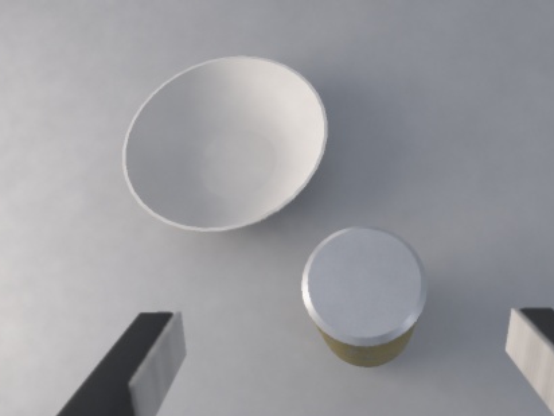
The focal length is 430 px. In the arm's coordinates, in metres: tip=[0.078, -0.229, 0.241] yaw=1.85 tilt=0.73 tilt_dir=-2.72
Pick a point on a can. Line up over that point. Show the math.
Can: pixel (365, 294)
Where the gripper would land, going straight down: (362, 384)
Error right in the image ≈ 0.006 m
Error up in the image ≈ 0.041 m
Image right, in the arm's axes = (cos(yaw), sin(yaw)) = (cos(1.85), sin(1.85)) = (-0.276, 0.961)
Image up, in the arm's axes = (-sin(yaw), cos(yaw)) = (-0.961, -0.276)
Move = error right × image right + error up × image up = 0.006 × (-0.276, 0.961) + 0.041 × (-0.961, -0.276) = (-0.041, -0.006) m
New position = tip + move = (0.078, -0.229) + (-0.041, -0.006) = (0.037, -0.235) m
Length of the move = √((-0.041)² + (-0.006)²) = 0.041 m
Already lined up (within 0.02 m)? 0.041 ≥ 0.02, so no
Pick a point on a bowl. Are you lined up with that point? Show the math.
Bowl: pixel (225, 144)
Where the gripper would land, going straight down: (362, 384)
Error right in the image ≈ -0.127 m
Error up in the image ≈ 0.231 m
Image right, in the arm's axes = (cos(yaw), sin(yaw)) = (cos(1.85), sin(1.85)) = (-0.276, 0.961)
Image up, in the arm's axes = (-sin(yaw), cos(yaw)) = (-0.961, -0.276)
Move = error right × image right + error up × image up = -0.127 × (-0.276, 0.961) + 0.231 × (-0.961, -0.276) = (-0.187, -0.186) m
New position = tip + move = (0.078, -0.229) + (-0.187, -0.186) = (-0.109, -0.415) m
Length of the move = √((-0.187)² + (-0.186)²) = 0.264 m
Lined up (within 0.02 m)? 0.264 ≥ 0.02, so no
